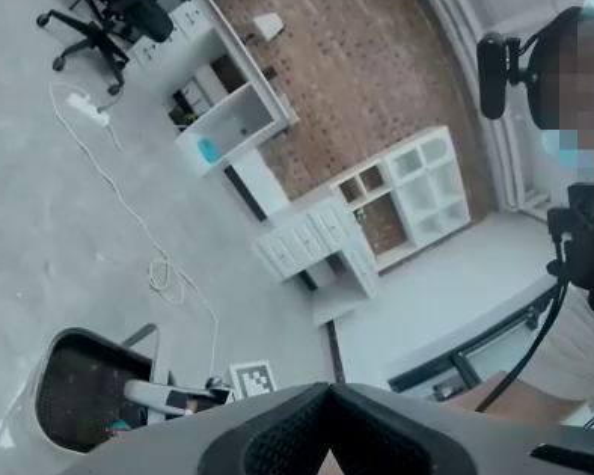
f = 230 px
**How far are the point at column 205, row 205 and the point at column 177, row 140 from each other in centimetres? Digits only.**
54

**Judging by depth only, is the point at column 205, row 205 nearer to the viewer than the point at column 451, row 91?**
yes

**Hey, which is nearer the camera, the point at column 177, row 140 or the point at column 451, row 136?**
point at column 177, row 140

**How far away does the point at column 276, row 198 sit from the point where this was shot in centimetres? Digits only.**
219

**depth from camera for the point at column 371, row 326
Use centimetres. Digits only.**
201

